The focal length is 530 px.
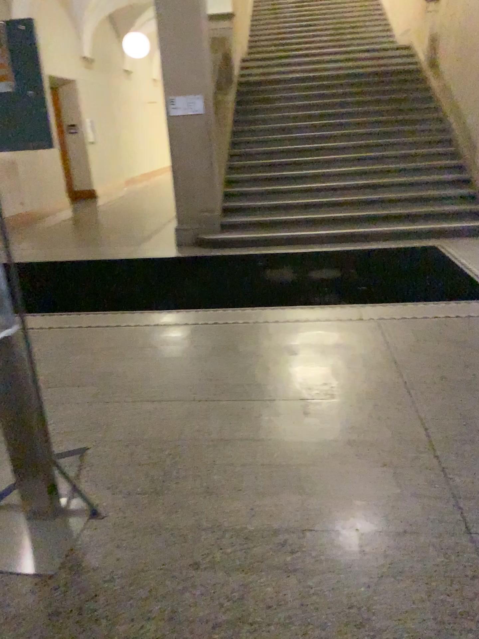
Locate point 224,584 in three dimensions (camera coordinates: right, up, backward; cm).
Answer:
(-5, -91, -177)

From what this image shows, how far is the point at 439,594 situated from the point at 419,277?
3.52m

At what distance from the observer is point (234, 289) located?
489cm

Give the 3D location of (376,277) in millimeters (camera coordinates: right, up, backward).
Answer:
(1289, 330, -4914)

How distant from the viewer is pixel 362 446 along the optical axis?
8.05 feet

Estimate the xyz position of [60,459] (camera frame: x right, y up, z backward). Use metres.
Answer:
(-0.84, -0.69, -2.49)

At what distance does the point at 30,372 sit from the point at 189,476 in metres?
0.84

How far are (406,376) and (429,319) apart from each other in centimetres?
97

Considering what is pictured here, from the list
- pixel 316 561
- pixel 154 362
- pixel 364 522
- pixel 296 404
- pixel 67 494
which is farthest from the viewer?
pixel 154 362

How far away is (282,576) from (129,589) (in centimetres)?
51

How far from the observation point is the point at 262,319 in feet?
13.6

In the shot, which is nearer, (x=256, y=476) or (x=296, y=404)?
(x=256, y=476)

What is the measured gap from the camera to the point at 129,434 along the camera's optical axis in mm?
2676

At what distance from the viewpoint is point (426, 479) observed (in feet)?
7.25

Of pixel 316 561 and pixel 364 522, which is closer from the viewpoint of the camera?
pixel 316 561

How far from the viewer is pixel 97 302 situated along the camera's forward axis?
4781 mm

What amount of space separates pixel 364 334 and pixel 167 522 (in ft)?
6.95

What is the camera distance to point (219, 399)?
298cm

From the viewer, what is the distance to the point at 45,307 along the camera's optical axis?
475cm

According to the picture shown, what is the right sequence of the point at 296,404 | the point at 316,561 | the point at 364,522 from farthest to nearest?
1. the point at 296,404
2. the point at 364,522
3. the point at 316,561

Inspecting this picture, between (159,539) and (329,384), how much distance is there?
1.42 metres

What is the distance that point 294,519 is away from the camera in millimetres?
2031

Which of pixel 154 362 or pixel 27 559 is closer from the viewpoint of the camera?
pixel 27 559
